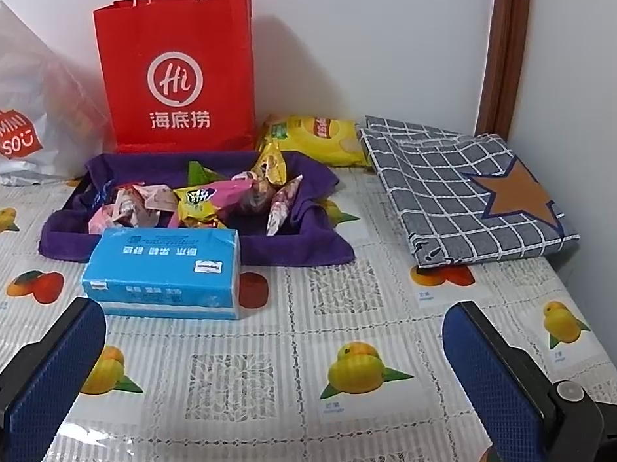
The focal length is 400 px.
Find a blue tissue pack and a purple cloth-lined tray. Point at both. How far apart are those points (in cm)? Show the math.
Blue tissue pack: pixel (137, 272), depth ~ 37.1 cm
Purple cloth-lined tray: pixel (308, 239), depth ~ 45.2 cm
Difference in the image plane ~ 17.3 cm
Depth difference = 45.2 - 37.1 = 8.1 cm
Distance = sqrt(difference in the image plane**2 + depth difference**2) = sqrt(17.3**2 + 8.1**2) = 19.1 cm
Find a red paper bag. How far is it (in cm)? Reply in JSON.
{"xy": [173, 56], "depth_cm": 54.2}
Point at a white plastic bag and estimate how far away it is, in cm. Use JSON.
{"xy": [24, 112], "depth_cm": 52.5}
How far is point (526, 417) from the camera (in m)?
0.060
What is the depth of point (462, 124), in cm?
74.6
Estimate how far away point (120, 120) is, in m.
0.599
